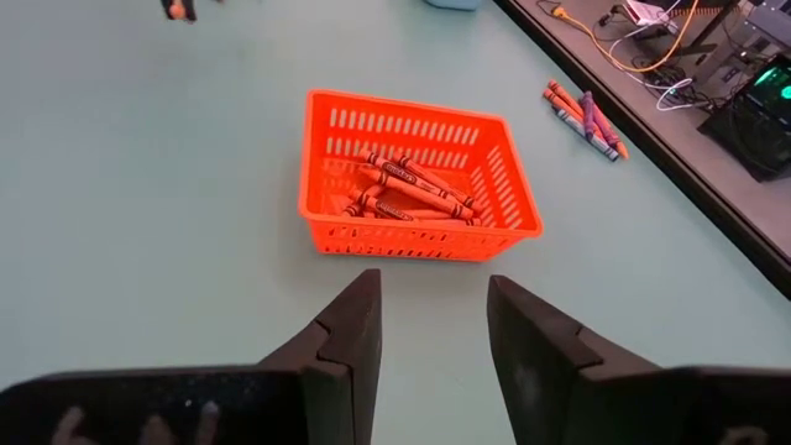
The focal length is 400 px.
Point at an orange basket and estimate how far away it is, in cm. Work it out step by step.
Position in the image: (457, 141)
Opposite edges: (418, 258), (426, 105)
Apparent size = sqrt((426 - 418)^2 + (258 - 105)^2) = 153 px
Actual size ≈ 11.3 cm
Depth = focal length * actual size / apparent size = 400 * 11.3 / 153 = 29.5 cm
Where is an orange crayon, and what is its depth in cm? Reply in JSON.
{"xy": [449, 205], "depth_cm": 29.5}
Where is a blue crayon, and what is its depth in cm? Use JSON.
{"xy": [597, 142], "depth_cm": 41.3}
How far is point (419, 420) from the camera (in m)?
0.220
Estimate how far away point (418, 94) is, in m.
0.396
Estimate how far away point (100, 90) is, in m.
0.301
